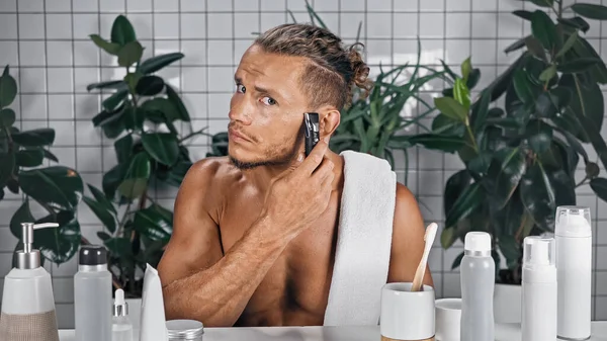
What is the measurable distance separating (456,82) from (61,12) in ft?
4.53

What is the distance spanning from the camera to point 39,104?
2.67 m

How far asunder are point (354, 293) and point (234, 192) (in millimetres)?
336

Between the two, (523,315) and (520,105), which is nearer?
(523,315)

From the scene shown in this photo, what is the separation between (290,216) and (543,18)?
139cm

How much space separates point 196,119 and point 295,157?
1.32m

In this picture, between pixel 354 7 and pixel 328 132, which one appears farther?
pixel 354 7

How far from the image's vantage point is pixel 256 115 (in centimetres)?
139

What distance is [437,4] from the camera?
267 centimetres

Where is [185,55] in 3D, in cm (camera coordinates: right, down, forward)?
(-42, -41, 268)

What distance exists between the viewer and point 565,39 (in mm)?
2447

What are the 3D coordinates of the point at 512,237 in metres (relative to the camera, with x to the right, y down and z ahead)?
(0.64, 0.20, 2.31)

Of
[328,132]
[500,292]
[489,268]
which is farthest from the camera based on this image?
[500,292]

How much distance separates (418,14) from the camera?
105 inches

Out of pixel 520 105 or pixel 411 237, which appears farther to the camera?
pixel 520 105

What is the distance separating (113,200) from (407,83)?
1.05 meters

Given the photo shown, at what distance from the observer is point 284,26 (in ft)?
4.75

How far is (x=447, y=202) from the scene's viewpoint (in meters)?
2.45

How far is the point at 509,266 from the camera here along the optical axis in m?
2.36

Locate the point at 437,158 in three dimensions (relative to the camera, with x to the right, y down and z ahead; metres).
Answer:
(0.48, -0.04, 2.74)

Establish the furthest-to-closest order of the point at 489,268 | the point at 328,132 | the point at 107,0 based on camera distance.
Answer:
the point at 107,0, the point at 328,132, the point at 489,268

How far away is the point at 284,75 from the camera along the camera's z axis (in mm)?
1404

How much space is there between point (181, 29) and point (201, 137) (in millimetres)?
383
